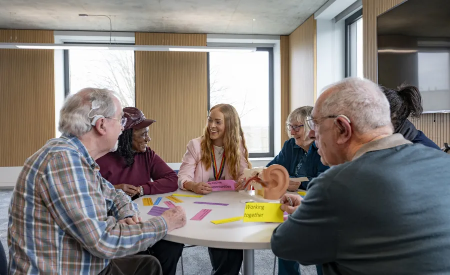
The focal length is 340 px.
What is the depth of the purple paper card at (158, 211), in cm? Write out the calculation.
Endpoints: (147, 214), (168, 208)
Real size ≈ 11.9 cm
Apparent size = √((168 - 147)² + (214 - 208)²) = 22 px
Distance from the camera = focal length × real size / apparent size = 340 × 11.9 / 22 = 183.9 cm
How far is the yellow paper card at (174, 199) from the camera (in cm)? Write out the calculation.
Endpoints: (165, 197), (182, 202)
Real size ≈ 11.5 cm
Apparent size = √((182 - 165)² + (202 - 197)²) = 18 px
Distance from the camera = focal length × real size / apparent size = 340 × 11.5 / 18 = 217.2 cm
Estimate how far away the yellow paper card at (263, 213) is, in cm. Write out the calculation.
Endpoints: (243, 212), (283, 212)
Real size ≈ 18.1 cm
Apparent size = 283 - 243 = 40 px
Distance from the camera = focal length × real size / apparent size = 340 × 18.1 / 40 = 153.9 cm
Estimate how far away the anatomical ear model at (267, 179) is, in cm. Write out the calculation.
Endpoints: (246, 182), (289, 182)
Real size ≈ 26.6 cm
Apparent size = 289 - 246 = 43 px
Distance from the camera = focal length × real size / apparent size = 340 × 26.6 / 43 = 210.3 cm
